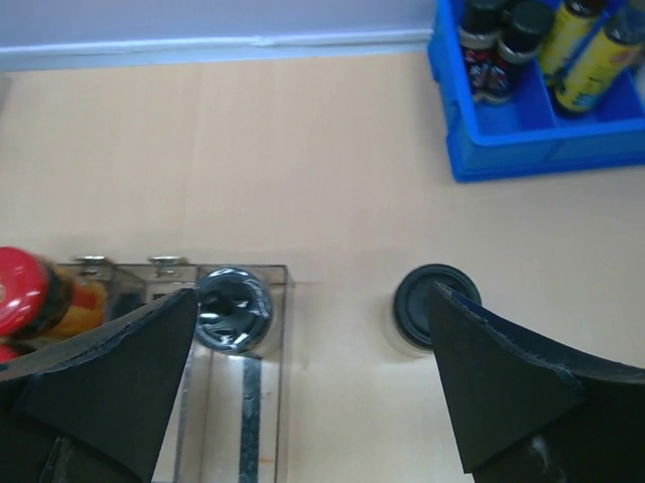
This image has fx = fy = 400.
[request] If you average the pixel positions of the red-lidded jar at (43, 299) and the dark round lid at (236, 307), is the result to the right or left of the red-lidded jar?
[reply] right
[request] Is the left half of the image free of the red lid at (23, 276)?
[reply] no
[request] Which way would a fan aimed from the dark round lid at (236, 307) at the red-lidded jar push the air, left or right as seen by the camera?
[reply] left
[request] To place a caption next to the red lid at (23, 276) outside the gap between the red lid at (23, 276) and the gripper, should it sit to the left or right of the red lid at (23, 276)?
[reply] left
